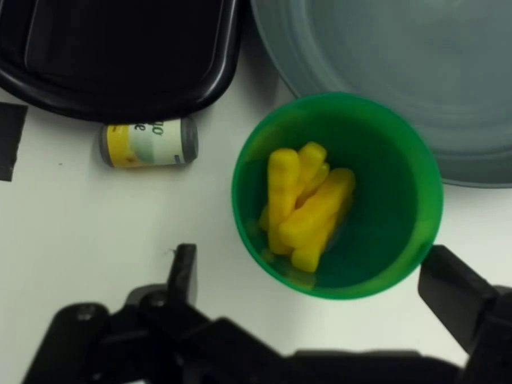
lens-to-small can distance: 23 centimetres
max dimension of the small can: 5 centimetres
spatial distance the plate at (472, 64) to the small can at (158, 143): 20 centimetres
